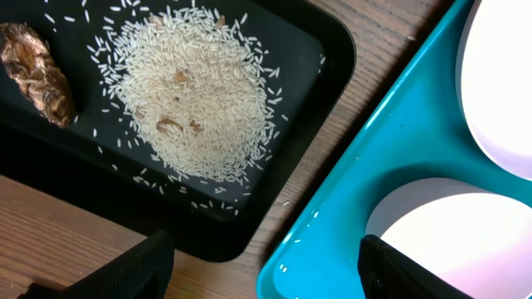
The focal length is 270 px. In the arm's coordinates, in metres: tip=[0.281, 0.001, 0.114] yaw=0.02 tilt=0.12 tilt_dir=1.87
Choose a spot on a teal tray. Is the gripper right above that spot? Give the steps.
Teal tray: at (414, 144)
Spot straight below the gripper: (271, 142)
Gap right in the picture ≈ 0.108 m
Gap up in the picture ≈ 0.001 m
Picture right, in the arm's axes = (cos(yaw), sin(yaw)) = (cos(0.02), sin(0.02)) = (1.000, 0.020)
Picture up, in the arm's axes = (-sin(yaw), cos(yaw)) = (-0.020, 1.000)
Move = gap right * picture right + gap up * picture up = 0.108 * (1.000, 0.020) + 0.001 * (-0.020, 1.000) = (0.108, 0.003) m
Goal = tip + move = (0.281, 0.001) + (0.108, 0.003) = (0.389, 0.004) m
Distance to move = sqrt(0.108^2 + 0.003^2) = 0.108 m
Lined up (within 0.02 m)? 0.108 >= 0.02, so no
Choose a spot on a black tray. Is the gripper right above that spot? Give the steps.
Black tray: at (52, 159)
Spot straight below the gripper: (271, 142)
Gap right in the picture ≈ -0.173 m
Gap up in the picture ≈ -0.016 m
Picture right, in the arm's axes = (cos(yaw), sin(yaw)) = (cos(0.02), sin(0.02)) = (1.000, 0.020)
Picture up, in the arm's axes = (-sin(yaw), cos(yaw)) = (-0.020, 1.000)
Move = gap right * picture right + gap up * picture up = -0.173 * (1.000, 0.020) + (-0.016) * (-0.020, 1.000) = (-0.173, -0.019) m
Goal = tip + move = (0.281, 0.001) + (-0.173, -0.019) = (0.108, -0.018) m
Distance to move = sqrt((-0.173)^2 + (-0.019)^2) = 0.174 m
Lined up (within 0.02 m)? 0.174 >= 0.02, so no
